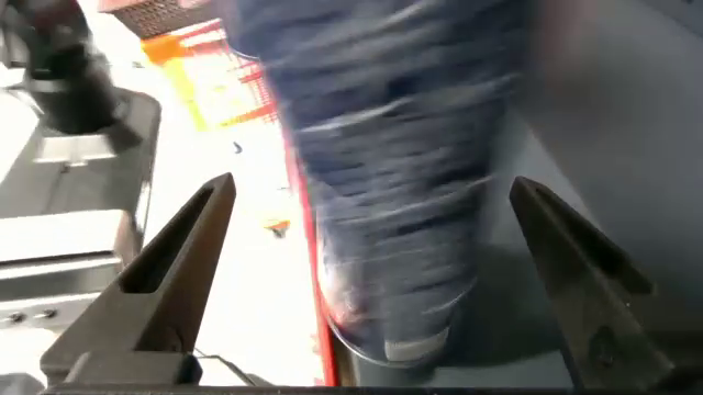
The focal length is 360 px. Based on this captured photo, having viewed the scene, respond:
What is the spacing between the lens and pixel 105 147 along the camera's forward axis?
1.351ft

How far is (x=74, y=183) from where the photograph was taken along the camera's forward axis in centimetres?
38.6

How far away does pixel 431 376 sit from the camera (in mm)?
164
